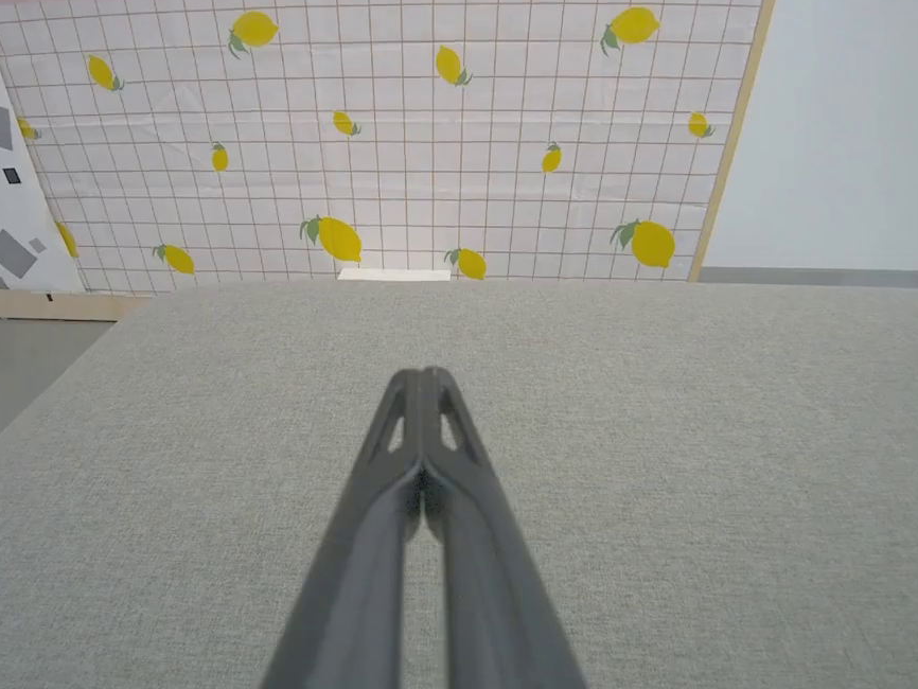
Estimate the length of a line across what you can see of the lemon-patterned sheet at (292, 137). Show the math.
Physical span ≈ 121.6 cm
Edges: (29, 144), (730, 126)
Span in pixels = sqrt((730 - 29)^2 + (144 - 126)^2) = 701 px
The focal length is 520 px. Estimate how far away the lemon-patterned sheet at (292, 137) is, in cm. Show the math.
Distance from the camera = focal length * physical span / span in pixels = 520 * 121.6 / 701 = 90.2 cm
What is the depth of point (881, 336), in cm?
37.7
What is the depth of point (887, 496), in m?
0.251
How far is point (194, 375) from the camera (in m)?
0.368
